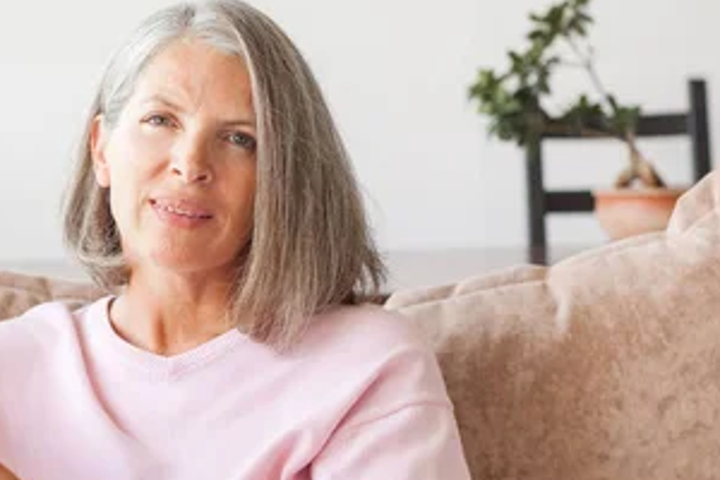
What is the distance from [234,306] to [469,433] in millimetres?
281

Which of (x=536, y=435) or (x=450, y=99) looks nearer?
(x=536, y=435)

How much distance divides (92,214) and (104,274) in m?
0.06

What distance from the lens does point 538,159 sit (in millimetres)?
3303

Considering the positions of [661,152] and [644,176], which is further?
[661,152]

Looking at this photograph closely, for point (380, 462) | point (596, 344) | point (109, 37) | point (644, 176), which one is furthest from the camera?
point (109, 37)

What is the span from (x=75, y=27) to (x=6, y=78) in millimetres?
194

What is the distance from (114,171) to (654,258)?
1.82 ft

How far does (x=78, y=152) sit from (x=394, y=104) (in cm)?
207

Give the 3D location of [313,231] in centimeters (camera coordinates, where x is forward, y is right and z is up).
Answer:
(148, -4, 1)

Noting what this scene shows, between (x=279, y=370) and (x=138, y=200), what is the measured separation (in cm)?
21

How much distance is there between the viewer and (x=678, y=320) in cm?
161

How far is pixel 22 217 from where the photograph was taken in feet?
11.7

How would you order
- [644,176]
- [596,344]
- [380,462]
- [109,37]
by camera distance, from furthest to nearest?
[109,37] > [644,176] > [596,344] > [380,462]

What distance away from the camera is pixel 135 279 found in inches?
61.0

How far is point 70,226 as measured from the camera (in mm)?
1661

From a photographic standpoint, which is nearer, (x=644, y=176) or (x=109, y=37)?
(x=644, y=176)

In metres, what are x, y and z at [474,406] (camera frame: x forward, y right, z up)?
(1.60, 0.11, -0.17)

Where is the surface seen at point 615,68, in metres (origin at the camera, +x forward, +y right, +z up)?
(3.75, 0.59, 0.39)

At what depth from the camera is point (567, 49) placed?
372 centimetres

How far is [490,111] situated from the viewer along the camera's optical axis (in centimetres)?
293

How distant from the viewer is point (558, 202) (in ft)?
11.1

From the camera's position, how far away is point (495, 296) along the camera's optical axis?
165 cm
